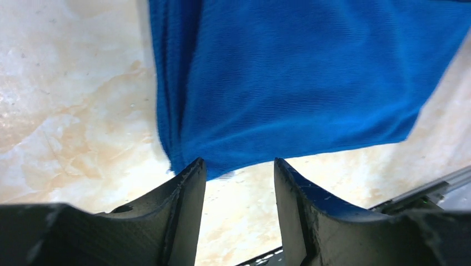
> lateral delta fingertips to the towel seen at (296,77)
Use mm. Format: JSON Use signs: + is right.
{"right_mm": 45}
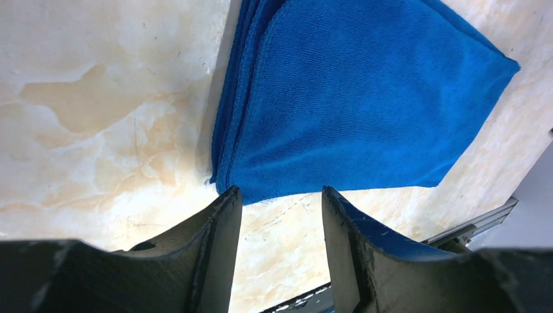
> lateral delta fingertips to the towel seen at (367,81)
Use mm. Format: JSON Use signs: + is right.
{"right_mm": 60}
